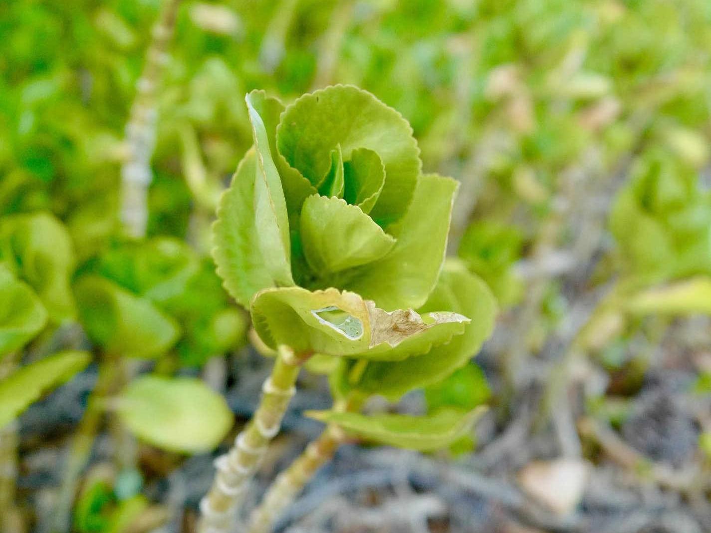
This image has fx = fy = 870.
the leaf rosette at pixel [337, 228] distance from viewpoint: 215 mm
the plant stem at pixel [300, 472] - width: 8 mm
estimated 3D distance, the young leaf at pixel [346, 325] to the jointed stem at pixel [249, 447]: 58 mm
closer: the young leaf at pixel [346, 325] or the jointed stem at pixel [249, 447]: the young leaf
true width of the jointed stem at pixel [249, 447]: 9 mm
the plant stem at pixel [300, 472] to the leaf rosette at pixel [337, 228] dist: 106 mm
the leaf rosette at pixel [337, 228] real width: 70 mm
